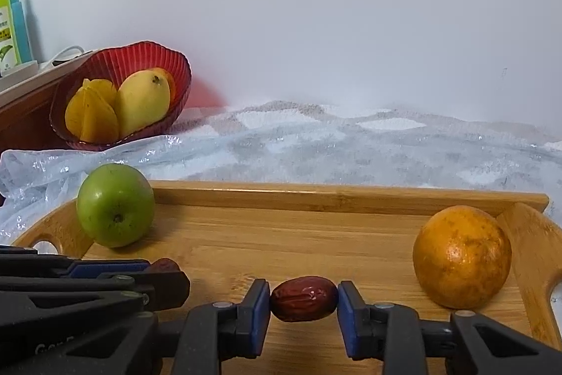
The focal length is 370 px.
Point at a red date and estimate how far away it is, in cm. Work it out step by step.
Pixel: (305, 297)
Opposite edges: (302, 276), (305, 321)
Size in the image = √((305 − 302)² + (321 − 276)²) = 45 px
Physical size ≈ 1.7 cm
Distance = focal length × physical size ÷ size in the image = 370 × 1.7 ÷ 45 = 14.0 cm
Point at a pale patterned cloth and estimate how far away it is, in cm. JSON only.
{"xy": [300, 144], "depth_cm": 40.2}
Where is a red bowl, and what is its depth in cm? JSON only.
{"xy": [115, 63], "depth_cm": 52.8}
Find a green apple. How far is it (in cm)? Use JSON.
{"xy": [115, 205], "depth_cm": 22.1}
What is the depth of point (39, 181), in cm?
35.4
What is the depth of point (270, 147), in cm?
39.9
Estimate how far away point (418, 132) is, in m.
0.43
